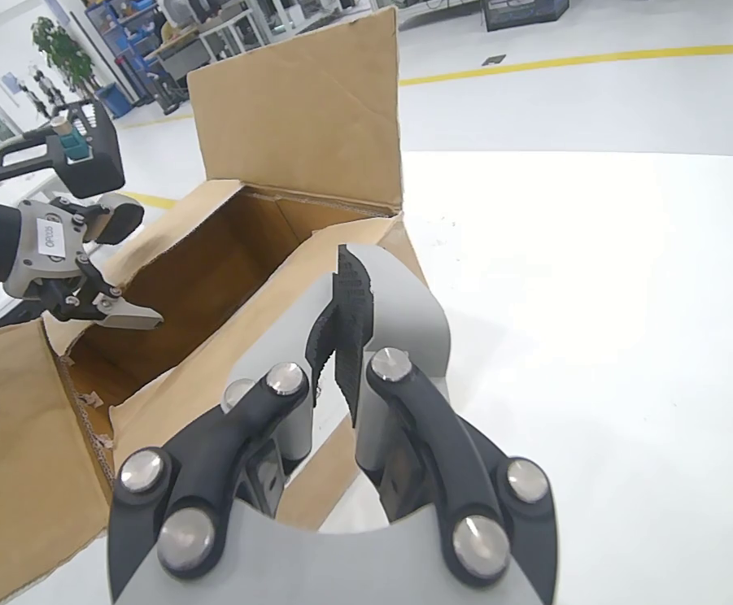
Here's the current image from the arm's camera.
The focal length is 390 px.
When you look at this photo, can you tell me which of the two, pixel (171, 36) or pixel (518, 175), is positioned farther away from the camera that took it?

Pixel (171, 36).

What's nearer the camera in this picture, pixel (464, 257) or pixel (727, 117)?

Pixel (464, 257).

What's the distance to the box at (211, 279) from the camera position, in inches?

17.5 inches.

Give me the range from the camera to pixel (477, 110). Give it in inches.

75.6 inches.

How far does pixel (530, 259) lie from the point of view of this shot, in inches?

15.9 inches.

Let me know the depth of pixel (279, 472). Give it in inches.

3.4 inches.

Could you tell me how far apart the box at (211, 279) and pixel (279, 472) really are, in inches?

15.8 inches.

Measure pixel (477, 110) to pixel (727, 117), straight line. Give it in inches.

39.3 inches.

